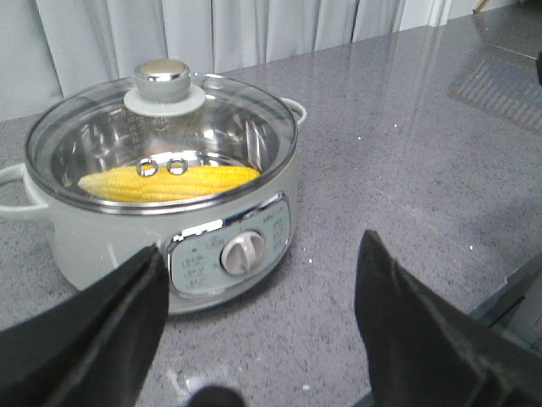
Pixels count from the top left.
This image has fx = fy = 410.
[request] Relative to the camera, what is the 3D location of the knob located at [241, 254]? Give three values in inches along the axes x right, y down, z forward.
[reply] [-0.9, 2.1, 12.7]
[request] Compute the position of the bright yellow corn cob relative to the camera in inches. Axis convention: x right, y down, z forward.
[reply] [-5.6, -0.1, 15.7]
